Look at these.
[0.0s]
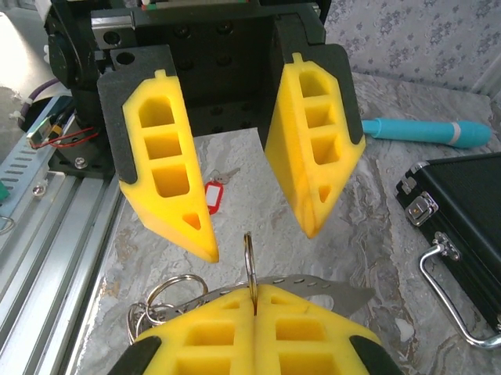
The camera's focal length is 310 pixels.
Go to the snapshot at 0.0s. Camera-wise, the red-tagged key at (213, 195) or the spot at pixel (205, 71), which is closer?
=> The spot at pixel (205, 71) is in front.
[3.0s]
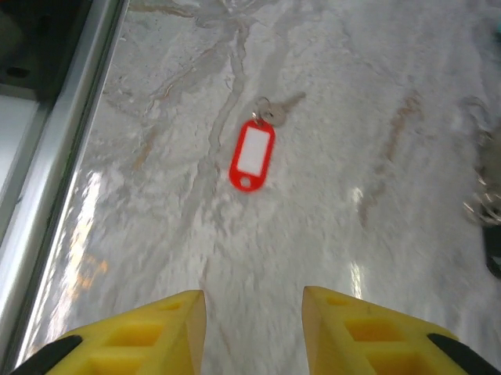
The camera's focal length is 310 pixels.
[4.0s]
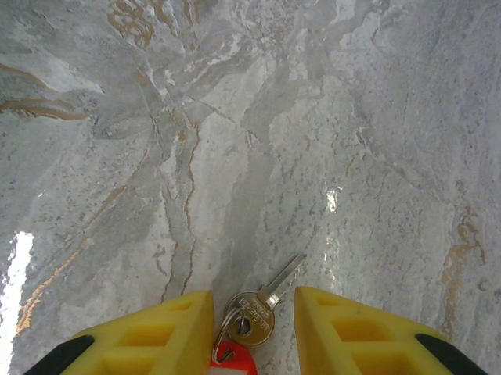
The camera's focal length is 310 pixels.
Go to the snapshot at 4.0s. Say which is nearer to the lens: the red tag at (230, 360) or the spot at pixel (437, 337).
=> I'd say the spot at pixel (437, 337).
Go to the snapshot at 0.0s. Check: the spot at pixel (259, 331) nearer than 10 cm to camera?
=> Yes.
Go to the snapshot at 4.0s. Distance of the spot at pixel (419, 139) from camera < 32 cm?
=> Yes.
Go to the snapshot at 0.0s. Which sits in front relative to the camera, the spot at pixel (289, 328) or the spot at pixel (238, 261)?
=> The closer one is the spot at pixel (289, 328).
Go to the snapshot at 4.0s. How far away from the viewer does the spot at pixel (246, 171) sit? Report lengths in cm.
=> Approximately 12.1 cm.
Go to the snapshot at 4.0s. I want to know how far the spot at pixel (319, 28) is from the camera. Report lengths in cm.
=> I'd say 15.5 cm.
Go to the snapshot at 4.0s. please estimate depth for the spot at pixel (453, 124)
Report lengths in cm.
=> About 16.4 cm from the camera.
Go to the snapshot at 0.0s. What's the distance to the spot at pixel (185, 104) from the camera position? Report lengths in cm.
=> Looks like 14.3 cm.
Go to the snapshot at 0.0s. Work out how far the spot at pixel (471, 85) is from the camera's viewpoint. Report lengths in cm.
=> 73.1 cm.
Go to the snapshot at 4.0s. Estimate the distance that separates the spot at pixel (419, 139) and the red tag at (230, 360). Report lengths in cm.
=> approx 13.4 cm
